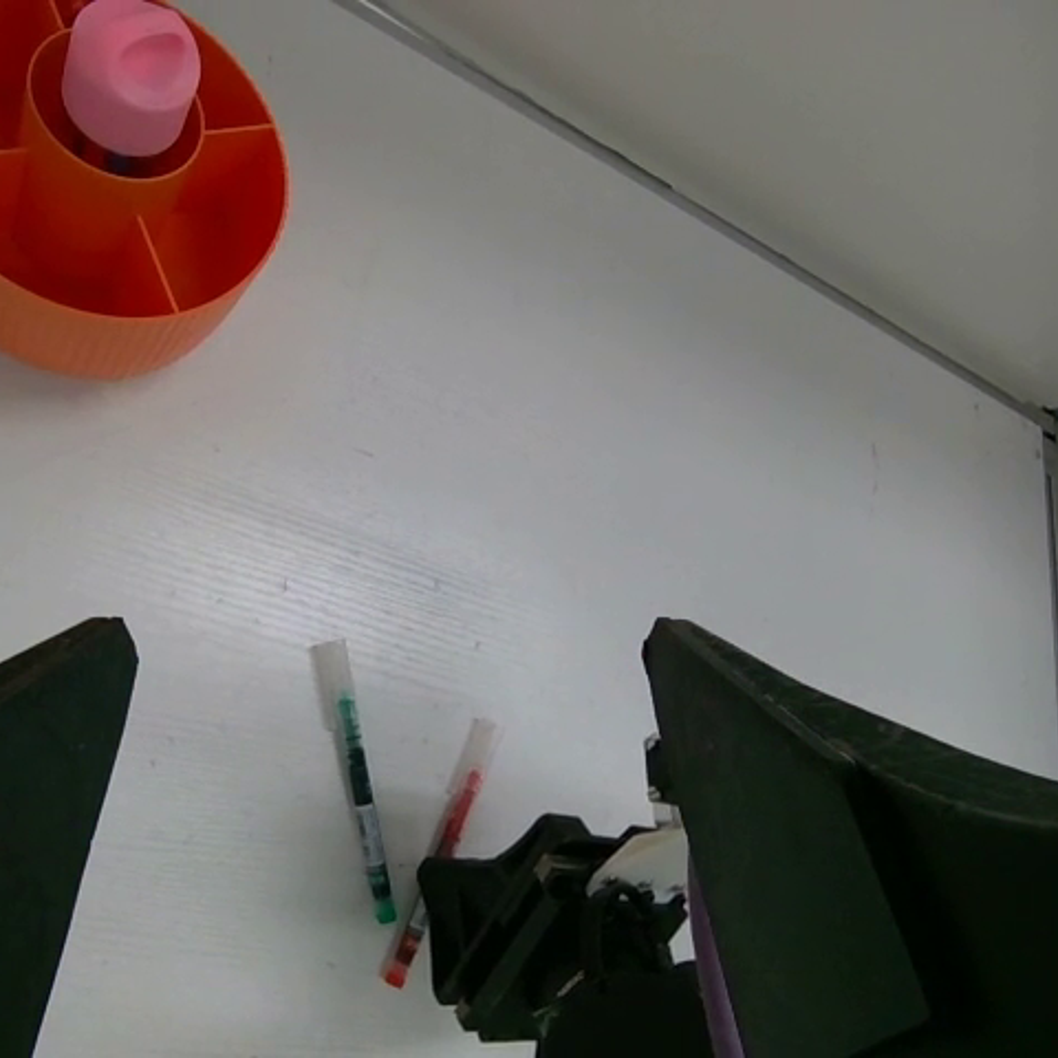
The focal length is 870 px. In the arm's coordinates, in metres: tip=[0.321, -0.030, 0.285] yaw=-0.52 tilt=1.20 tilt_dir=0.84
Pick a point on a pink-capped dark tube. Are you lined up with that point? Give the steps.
Pink-capped dark tube: pixel (133, 67)
Spot straight below the gripper: (115, 716)
Gap right in the picture ≈ -0.038 m (measured parallel to the ground, though from here the point appears right of the landing spot)
Gap up in the picture ≈ 0.198 m
Picture right, in the arm's axes = (cos(yaw), sin(yaw)) = (cos(-0.52), sin(-0.52)) = (0.868, -0.497)
Picture up, in the arm's axes = (-sin(yaw), cos(yaw)) = (0.497, 0.868)
Move = gap right × picture right + gap up × picture up = -0.038 × (0.868, -0.497) + 0.198 × (0.497, 0.868) = (0.065, 0.191) m
Goal = tip + move = (0.321, -0.030) + (0.065, 0.191) = (0.386, 0.161) m
Distance to move = √(0.065² + 0.191²) = 0.202 m
Lined up (within 0.02 m)? 0.202 ≥ 0.02, so no
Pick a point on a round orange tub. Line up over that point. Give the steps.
Round orange tub: pixel (89, 186)
Spot straight below the gripper: (115, 716)
Gap right in the picture ≈ -0.044 m
Gap up in the picture ≈ 0.181 m
Picture right, in the arm's axes = (cos(yaw), sin(yaw)) = (cos(-0.52), sin(-0.52)) = (0.868, -0.497)
Picture up, in the arm's axes = (-sin(yaw), cos(yaw)) = (0.497, 0.868)
Move = gap right × picture right + gap up × picture up = -0.044 × (0.868, -0.497) + 0.181 × (0.497, 0.868) = (0.052, 0.179) m
Goal = tip + move = (0.321, -0.030) + (0.052, 0.179) = (0.373, 0.149) m
Distance to move = √(0.052² + 0.179²) = 0.186 m
Lined up before the move (within 0.02 m)? 0.186 ≥ 0.02, so no
